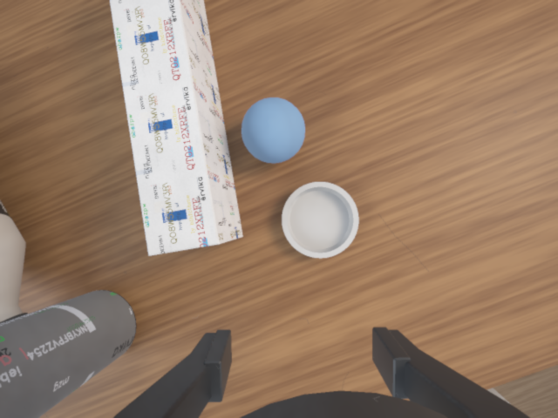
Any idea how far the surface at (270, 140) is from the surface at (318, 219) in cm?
around 7 centimeters
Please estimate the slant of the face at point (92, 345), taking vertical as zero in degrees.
around 0°
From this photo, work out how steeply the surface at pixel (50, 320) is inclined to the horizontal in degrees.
around 90°
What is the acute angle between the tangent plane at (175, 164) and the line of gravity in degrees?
around 90°
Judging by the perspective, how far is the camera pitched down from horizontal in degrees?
around 85°
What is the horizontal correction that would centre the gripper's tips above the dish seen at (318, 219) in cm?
around 5 centimeters
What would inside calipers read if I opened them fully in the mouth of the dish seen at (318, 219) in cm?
around 5 centimeters
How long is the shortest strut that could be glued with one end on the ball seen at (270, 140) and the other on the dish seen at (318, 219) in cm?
around 2 centimeters
